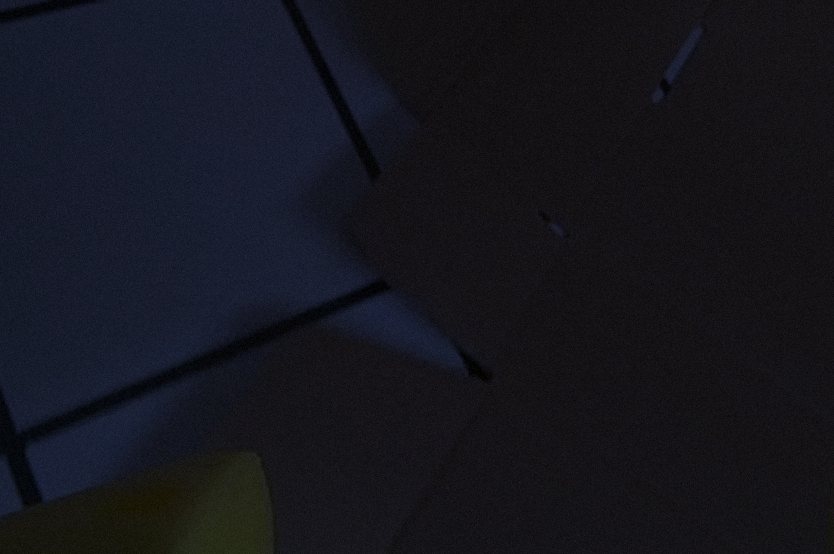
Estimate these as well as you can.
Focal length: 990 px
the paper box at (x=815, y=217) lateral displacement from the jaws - right by 8.5 cm
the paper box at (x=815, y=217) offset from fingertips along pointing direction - 19.8 cm
